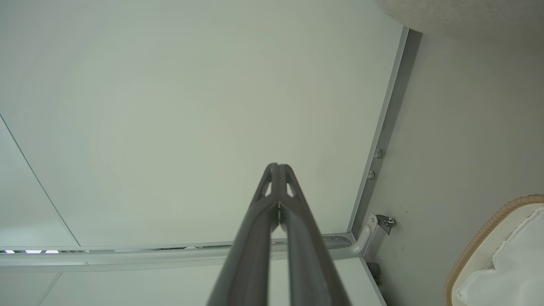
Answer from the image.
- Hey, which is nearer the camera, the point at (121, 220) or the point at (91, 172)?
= point at (91, 172)
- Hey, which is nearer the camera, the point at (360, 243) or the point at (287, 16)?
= point at (287, 16)
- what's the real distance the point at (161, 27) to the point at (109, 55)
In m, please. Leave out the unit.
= 0.164
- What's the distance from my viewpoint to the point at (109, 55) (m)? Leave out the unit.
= 0.536
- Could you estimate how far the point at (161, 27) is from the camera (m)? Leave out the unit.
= 0.519
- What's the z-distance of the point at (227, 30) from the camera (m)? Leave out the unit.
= 0.534
